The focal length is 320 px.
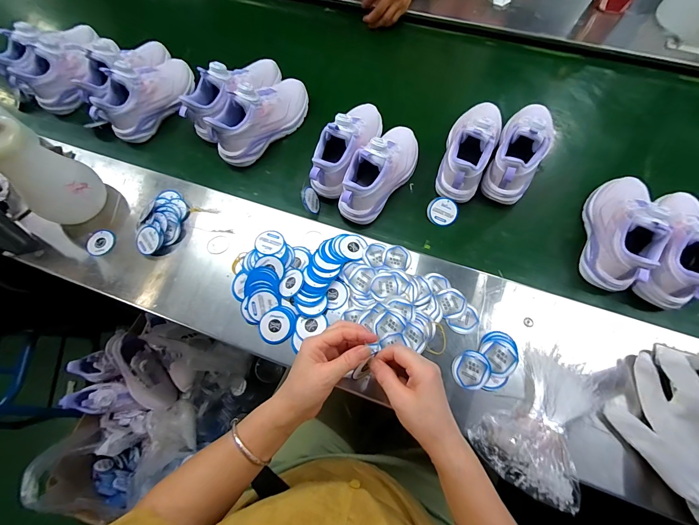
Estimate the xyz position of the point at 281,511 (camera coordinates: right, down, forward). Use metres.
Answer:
(-0.062, 0.227, 0.291)

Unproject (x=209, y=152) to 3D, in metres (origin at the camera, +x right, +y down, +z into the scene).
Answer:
(-0.280, -0.219, 0.634)

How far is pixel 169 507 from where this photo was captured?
1.075ft

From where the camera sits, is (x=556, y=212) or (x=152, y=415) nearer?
(x=556, y=212)

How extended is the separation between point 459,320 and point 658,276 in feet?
0.968

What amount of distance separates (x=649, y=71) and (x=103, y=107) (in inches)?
43.46

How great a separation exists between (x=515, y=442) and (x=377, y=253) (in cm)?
31.4

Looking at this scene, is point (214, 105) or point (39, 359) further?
point (39, 359)

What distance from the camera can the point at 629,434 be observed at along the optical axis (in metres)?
0.399

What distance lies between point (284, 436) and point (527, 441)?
298mm

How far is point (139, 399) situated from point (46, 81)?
70.3cm

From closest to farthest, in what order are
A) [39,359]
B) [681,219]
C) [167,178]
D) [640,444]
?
1. [640,444]
2. [681,219]
3. [167,178]
4. [39,359]

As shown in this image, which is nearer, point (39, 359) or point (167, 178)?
point (167, 178)

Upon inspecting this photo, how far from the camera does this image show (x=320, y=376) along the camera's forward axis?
13.44 inches

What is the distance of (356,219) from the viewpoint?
0.550m

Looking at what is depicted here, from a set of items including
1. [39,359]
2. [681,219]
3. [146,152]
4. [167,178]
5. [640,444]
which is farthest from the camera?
[39,359]

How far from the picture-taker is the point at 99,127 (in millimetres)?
648

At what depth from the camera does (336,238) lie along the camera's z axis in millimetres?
528

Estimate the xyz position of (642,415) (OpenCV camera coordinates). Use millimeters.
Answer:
(385, 201, 418)

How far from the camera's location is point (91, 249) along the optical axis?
1.753 ft

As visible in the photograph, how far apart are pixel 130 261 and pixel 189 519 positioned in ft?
1.271

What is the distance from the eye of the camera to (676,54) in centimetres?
65.3

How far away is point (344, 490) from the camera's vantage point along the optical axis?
0.346 meters
